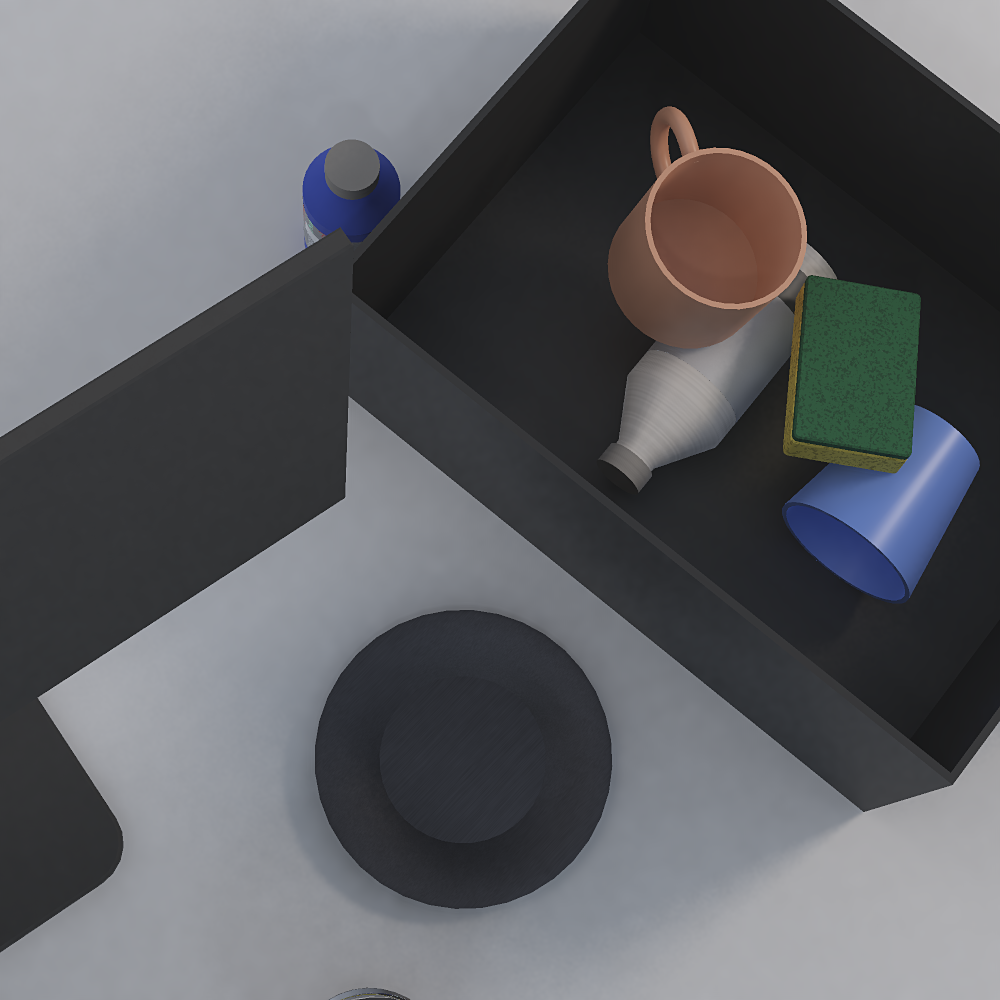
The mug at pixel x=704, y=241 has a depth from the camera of 114.5 centimetres.
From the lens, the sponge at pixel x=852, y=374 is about 110.7 centimetres away.
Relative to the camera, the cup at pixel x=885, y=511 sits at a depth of 110.7 centimetres.
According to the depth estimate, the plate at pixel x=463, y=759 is 114.1 centimetres from the camera.
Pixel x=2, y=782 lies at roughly 111.1 centimetres from the camera.
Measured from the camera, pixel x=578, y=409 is 119.4 centimetres away.
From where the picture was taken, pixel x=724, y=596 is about 100.4 centimetres away.
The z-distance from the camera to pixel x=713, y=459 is 119.4 centimetres.
